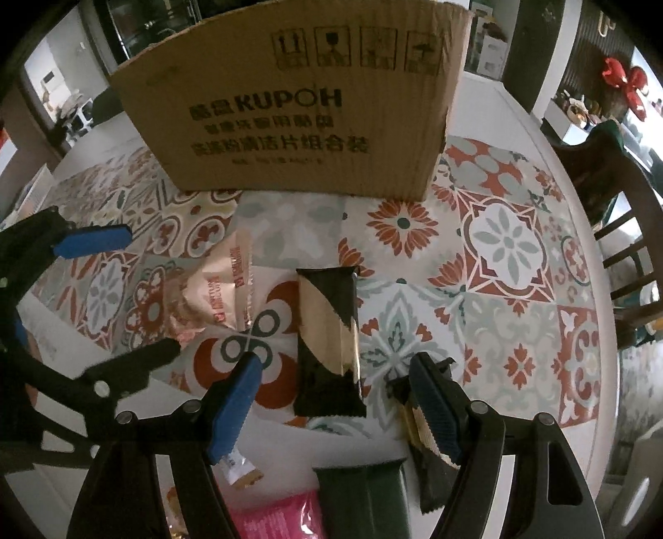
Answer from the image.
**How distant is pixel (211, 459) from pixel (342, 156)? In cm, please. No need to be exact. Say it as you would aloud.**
seventeen centimetres

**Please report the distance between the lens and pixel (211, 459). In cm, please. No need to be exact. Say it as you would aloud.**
six centimetres

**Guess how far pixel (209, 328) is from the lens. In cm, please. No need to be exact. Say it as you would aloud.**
sixteen centimetres

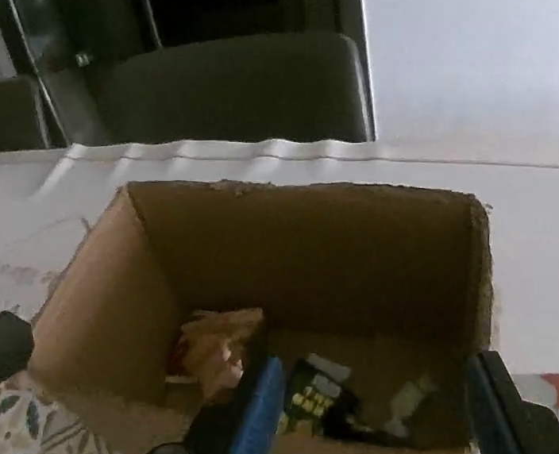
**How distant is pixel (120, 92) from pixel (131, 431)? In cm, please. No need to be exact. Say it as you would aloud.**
fifty-six centimetres

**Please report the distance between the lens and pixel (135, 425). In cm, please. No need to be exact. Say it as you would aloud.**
twenty-two centimetres

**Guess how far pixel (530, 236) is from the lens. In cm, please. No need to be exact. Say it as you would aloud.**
forty centimetres

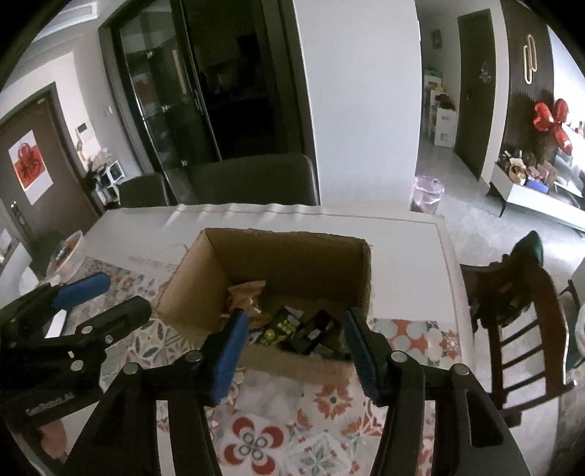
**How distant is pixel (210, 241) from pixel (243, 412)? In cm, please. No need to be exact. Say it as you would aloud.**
twenty-six centimetres

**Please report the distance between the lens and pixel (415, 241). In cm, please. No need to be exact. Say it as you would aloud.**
forty-three centimetres

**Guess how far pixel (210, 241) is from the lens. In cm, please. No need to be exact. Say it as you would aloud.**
thirty-two centimetres

